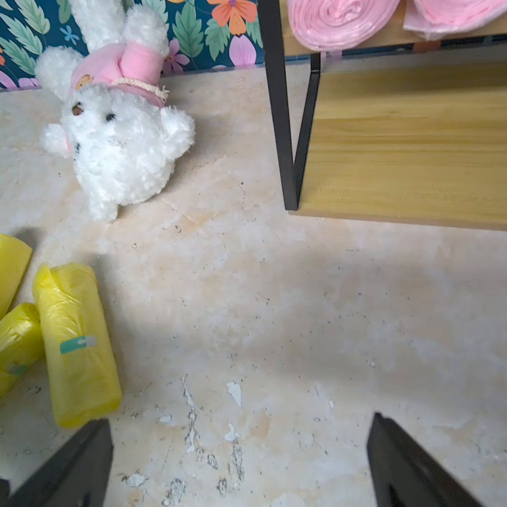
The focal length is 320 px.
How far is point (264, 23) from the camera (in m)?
0.17
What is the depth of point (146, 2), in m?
0.46
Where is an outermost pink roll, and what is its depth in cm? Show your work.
Position in the image: (340, 11)
Endpoints: (289, 14), (391, 14)
Size in pixels = 391 - 289 = 102 px
Real size ≈ 4.5 cm
Distance from the camera = focal length · real size / size in pixels = 320 · 4.5 / 102 = 14.1 cm
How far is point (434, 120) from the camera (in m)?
0.33
